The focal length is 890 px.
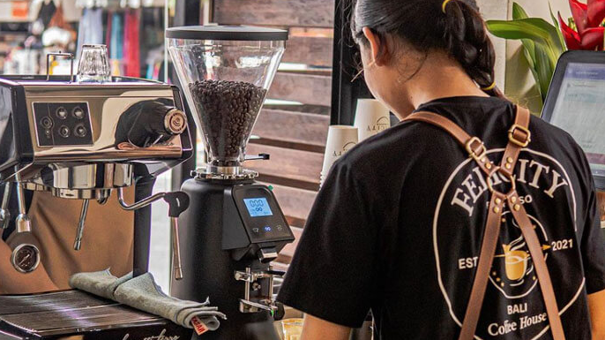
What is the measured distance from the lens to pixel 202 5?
147 inches

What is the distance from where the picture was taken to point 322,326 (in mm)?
1171

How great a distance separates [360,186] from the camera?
1123 mm

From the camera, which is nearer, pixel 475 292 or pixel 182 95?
pixel 475 292

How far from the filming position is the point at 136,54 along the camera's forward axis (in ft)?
12.5

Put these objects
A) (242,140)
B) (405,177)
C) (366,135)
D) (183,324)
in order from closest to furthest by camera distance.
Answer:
(405,177) < (183,324) < (242,140) < (366,135)

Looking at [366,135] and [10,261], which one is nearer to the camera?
[10,261]

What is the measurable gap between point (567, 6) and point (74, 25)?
207 centimetres

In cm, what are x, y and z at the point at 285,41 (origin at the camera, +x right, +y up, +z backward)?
(-4, 27, -187)

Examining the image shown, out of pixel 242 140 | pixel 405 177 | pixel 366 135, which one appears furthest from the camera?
pixel 366 135

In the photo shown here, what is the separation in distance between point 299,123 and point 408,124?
2.51m

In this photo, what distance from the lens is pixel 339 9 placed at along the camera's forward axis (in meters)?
3.14

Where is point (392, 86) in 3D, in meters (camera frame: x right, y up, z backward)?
(0.13, 0.12, -1.24)

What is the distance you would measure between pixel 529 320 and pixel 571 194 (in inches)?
7.1

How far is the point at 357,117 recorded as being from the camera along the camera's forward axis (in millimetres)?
2400

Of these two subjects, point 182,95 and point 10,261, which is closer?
point 10,261

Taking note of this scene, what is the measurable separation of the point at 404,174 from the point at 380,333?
240 mm

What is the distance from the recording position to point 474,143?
114 centimetres

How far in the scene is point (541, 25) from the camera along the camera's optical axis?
2297 mm

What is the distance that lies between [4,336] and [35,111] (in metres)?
0.37

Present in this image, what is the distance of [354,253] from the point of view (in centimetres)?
114

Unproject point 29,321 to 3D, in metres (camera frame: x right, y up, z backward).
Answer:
(-0.46, -0.25, -1.49)

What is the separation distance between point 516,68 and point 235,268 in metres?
1.19
